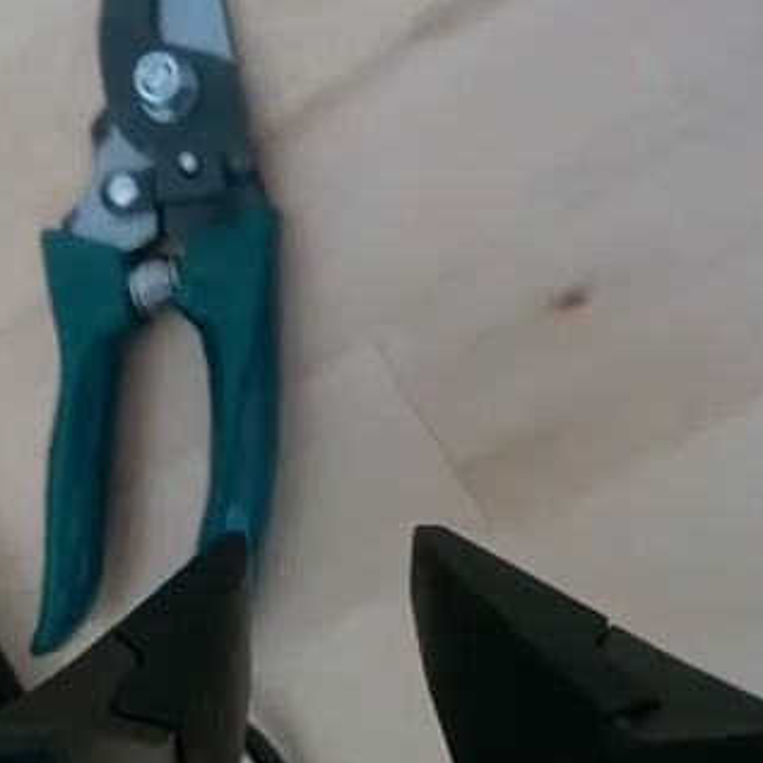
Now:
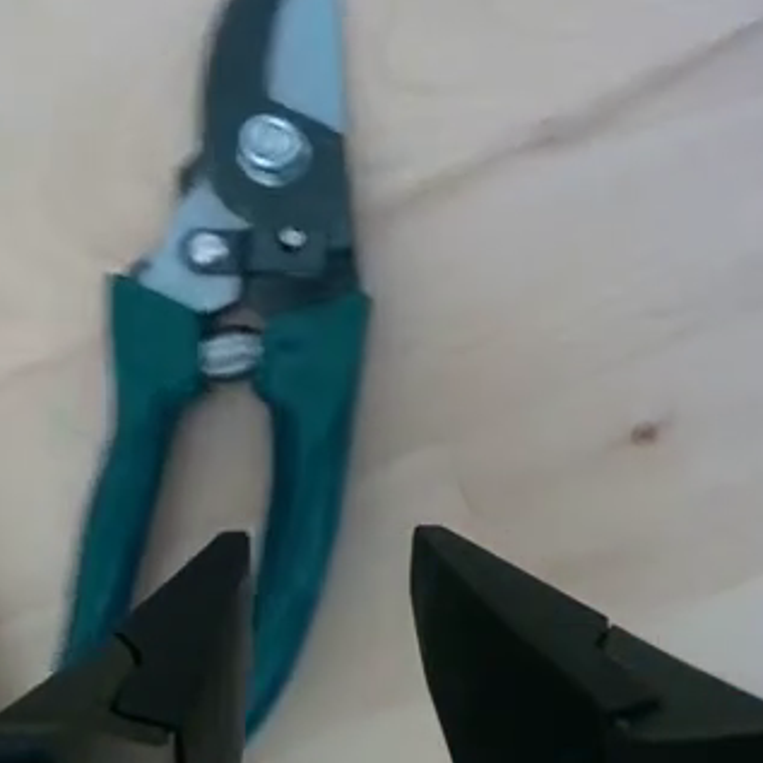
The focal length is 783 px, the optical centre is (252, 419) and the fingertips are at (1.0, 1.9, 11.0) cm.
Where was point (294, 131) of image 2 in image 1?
[178, 65]
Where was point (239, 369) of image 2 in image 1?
[165, 296]
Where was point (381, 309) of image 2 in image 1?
[292, 221]
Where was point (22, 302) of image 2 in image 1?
out of view
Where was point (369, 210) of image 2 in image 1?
[270, 130]
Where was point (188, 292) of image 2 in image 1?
[116, 234]
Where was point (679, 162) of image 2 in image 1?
[564, 23]
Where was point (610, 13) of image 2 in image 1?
out of view
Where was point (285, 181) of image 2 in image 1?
[179, 115]
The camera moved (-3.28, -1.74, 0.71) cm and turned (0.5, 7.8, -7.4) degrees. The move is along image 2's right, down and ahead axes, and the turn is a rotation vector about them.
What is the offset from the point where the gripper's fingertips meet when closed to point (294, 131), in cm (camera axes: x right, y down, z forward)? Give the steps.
In image 1: (178, 65)
Lens distortion: small
Corrected for the turn = (178, 65) rotated by (-0.5, -7.8, 7.4) degrees = (116, 53)
Shift in x = 116 - 294 = -178 px
Pixels from centre = 116 - 252 = -136 px
Depth = (focal length × move right - pixels from centre × move ahead) / shift = (783 × (-3.28) - (-136) × 0.71) / (-178) = (-2568.24 - (-96.56)) / (-178) = -2471.68 / (-178) = 13.9 cm
Right of the camera = (x - centre x) × depth / focal length = (294 - 252) × 13.9 / 783 = 0.7 cm
Down from the camera = (y - centre y) × depth / focal length = (131 - 419) × 13.9 / 783 = -5.1 cm
From the fingertips = (right, down, depth) - fingertips = (0.7, -5.1, 13.9) - (1.0, 1.9, 11.0) = (-0.3, -7.0, 2.9) cm
Between the fingers? no
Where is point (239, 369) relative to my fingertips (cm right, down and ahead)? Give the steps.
In image 1: (165, 296)
Lens distortion: small
Corrected for the turn = (165, 296) rotated by (-0.5, -7.8, 7.4) degrees = (72, 283)
Shift in x = 72 - 239 = -167 px
Pixels from centre = 72 - 252 = -180 px
Depth = (focal length × move right - pixels from centre × move ahead) / shift = (783 × (-3.28) - (-180) × 0.71) / (-167) = (-2568.24 - (-127.8)) / (-167) = -2440.44 / (-167) = 14.6 cm
Right of the camera = (x - centre x) × depth / focal length = (239 - 252) × 14.6 / 783 = -0.2 cm
Down from the camera = (y - centre y) × depth / focal length = (369 - 419) × 14.6 / 783 = -0.9 cm
From the fingertips = (right, down, depth) - fingertips = (-0.2, -0.9, 14.6) - (1.0, 1.9, 11.0) = (-1.2, -2.8, 3.6) cm
Between the fingers? no
